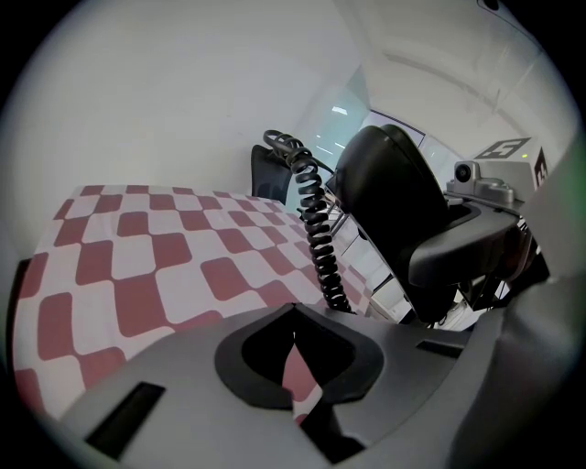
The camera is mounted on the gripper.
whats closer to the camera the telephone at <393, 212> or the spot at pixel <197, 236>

That's the telephone at <393, 212>.

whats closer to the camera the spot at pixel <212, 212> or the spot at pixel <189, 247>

That's the spot at pixel <189, 247>.

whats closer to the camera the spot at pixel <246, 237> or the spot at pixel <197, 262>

That's the spot at pixel <197, 262>.

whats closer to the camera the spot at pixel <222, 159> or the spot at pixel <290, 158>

That's the spot at pixel <290, 158>.

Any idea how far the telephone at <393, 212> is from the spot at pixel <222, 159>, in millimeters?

Roughly 1111 mm in a straight line.

